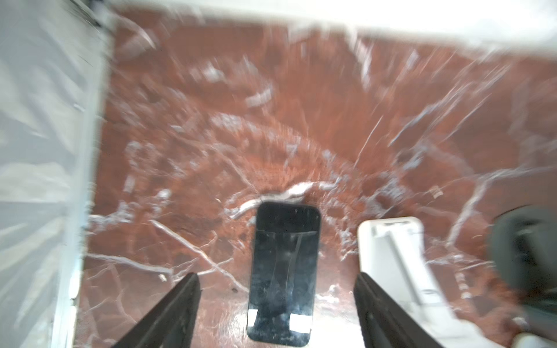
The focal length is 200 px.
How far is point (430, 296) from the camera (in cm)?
15.2
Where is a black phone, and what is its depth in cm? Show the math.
Location: (287, 224)
Edge pixels: (251, 271), (315, 276)
Apparent size = √((315 − 251)² + (276 − 271)²) = 64 px
True size ≈ 7.0 cm
Depth = focal length × true size ÷ apparent size = 200 × 7.0 ÷ 64 = 21.9 cm
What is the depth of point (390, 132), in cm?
21.9
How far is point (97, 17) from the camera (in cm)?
25.0
